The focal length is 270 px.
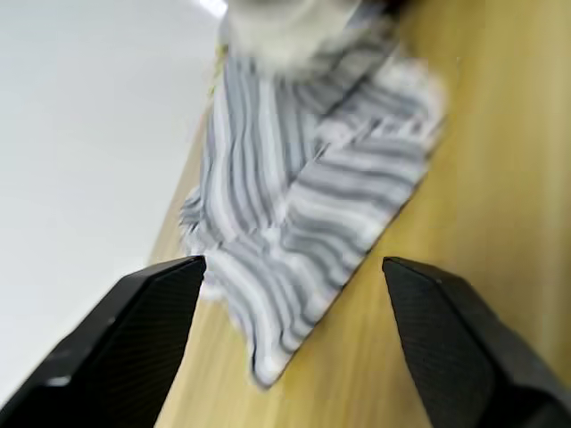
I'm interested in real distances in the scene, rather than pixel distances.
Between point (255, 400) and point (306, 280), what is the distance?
0.329ft

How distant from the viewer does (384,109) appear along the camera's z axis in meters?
0.170

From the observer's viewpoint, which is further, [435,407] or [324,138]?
[324,138]

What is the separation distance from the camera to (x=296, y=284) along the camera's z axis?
0.600 feet

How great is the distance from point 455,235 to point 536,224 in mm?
29

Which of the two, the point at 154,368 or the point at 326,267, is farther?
the point at 326,267

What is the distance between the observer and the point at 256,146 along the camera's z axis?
0.243m

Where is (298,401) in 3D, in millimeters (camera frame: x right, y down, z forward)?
(5, 106, 168)

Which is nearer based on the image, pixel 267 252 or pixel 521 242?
pixel 521 242

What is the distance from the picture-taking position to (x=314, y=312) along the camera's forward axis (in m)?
0.168

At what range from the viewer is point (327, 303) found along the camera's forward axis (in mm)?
165

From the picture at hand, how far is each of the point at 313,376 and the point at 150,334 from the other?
0.127m

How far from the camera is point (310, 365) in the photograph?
0.554 ft

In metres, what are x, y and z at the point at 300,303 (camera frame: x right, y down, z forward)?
(0.007, 0.048, 0.176)

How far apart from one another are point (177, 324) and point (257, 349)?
11.8 cm

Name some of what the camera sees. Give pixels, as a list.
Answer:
- T-shirt [303, 204]

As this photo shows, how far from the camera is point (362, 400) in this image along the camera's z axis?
136mm

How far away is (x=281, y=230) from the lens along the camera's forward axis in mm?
211
